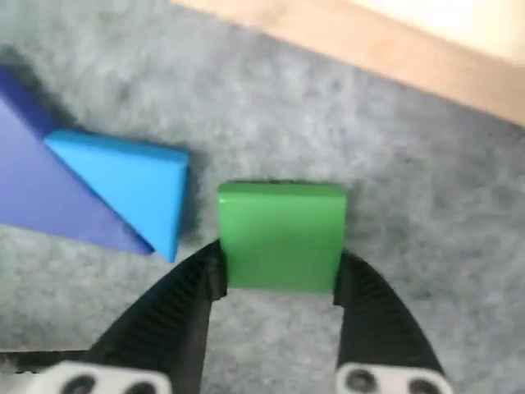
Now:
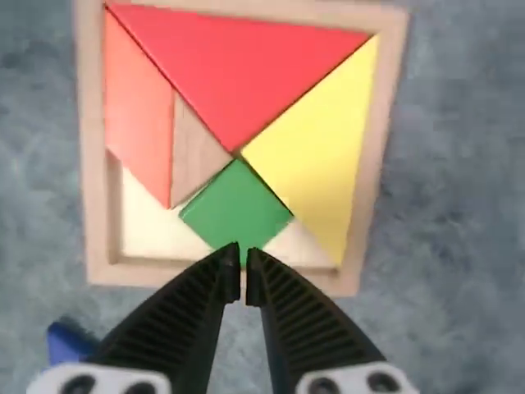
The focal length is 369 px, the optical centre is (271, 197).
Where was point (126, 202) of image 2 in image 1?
out of view
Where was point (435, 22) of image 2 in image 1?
out of view
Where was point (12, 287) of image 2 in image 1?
out of view
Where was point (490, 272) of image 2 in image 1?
out of view
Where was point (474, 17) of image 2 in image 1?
out of view
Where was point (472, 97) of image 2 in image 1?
out of view
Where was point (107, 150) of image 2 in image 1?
out of view
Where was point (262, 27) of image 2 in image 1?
out of view
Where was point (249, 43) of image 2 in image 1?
out of view
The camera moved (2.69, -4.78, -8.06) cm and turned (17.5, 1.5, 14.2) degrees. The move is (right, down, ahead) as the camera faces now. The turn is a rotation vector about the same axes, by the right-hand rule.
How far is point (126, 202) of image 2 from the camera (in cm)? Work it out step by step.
In image 1: out of view, so can't triangulate
Depth by eye: about 16.0 cm
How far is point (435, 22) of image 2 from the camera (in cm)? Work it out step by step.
In image 1: out of view, so can't triangulate
Depth by eye: about 14.9 cm
